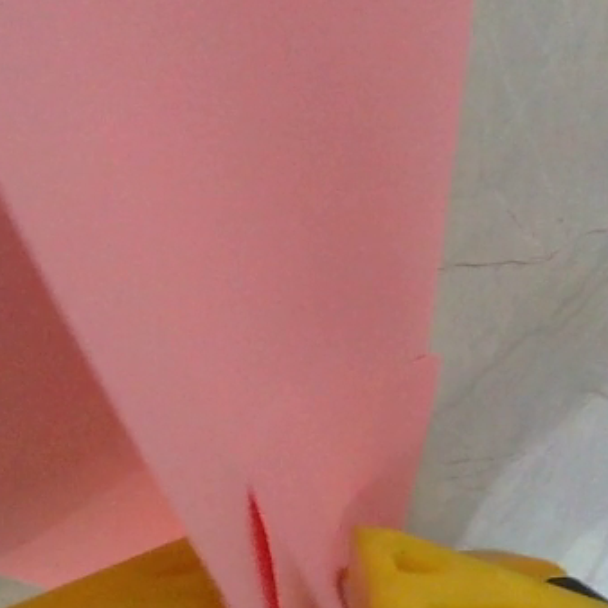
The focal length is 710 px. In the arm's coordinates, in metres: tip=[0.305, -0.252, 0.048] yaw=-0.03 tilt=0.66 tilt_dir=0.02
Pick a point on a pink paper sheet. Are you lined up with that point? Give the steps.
Pink paper sheet: pixel (195, 69)
Going straight down, the gripper lands at: (286, 555)
Error right in the image ≈ 0.005 m (measured in the arm's xy plane; from this camera angle, the point appears left of the landing spot)
Error up in the image ≈ 0.060 m
Image right, in the arm's axes = (cos(yaw), sin(yaw)) = (cos(-0.03), sin(-0.03)) = (1.000, -0.030)
Image up, in the arm's axes = (-sin(yaw), cos(yaw)) = (0.030, 1.000)
Move = error right × image right + error up × image up = 0.005 × (1.000, -0.030) + 0.060 × (0.030, 1.000) = (0.007, 0.060) m
Goal = tip + move = (0.305, -0.252) + (0.007, 0.060) = (0.312, -0.192) m
Length of the move = √(0.007² + 0.060²) = 0.060 m
Lined up (within 0.02 m)? 0.060 ≥ 0.02, so no
